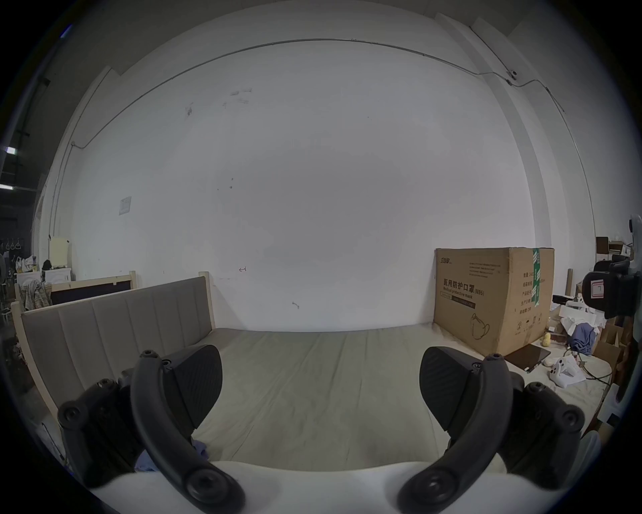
### Is the spot at (x=345, y=341) nearer than 29 in to the camera or not? Yes or no?
No

### Which is farther out, the spot at (x=336, y=143) or the spot at (x=244, y=412)?
The spot at (x=336, y=143)

### Measure the straight-line distance from the spot at (x=275, y=166) to the spot at (x=336, y=143).
17.0 in

### distance camera the spot at (x=303, y=371)
26.9 in

### Along the viewing direction, how far away is the spot at (x=373, y=221)?
44.0 in

### how far away is the spot at (x=274, y=173) from the spot at (x=303, y=371)
44.0 in

